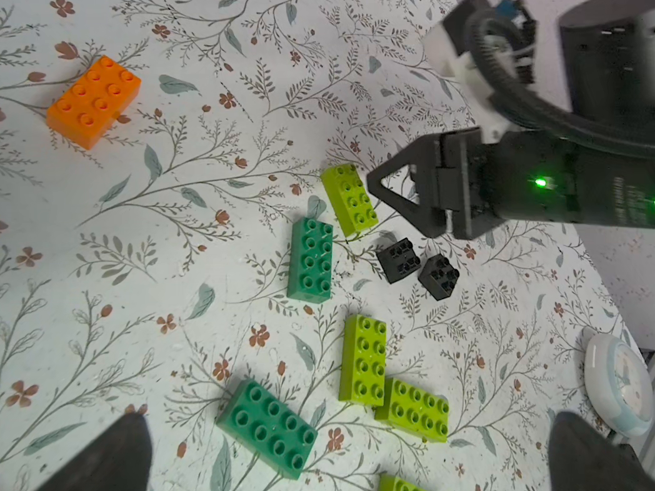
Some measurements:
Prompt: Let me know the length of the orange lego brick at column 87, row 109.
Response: 0.066 meters

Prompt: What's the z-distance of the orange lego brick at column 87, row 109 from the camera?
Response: 0.301 meters

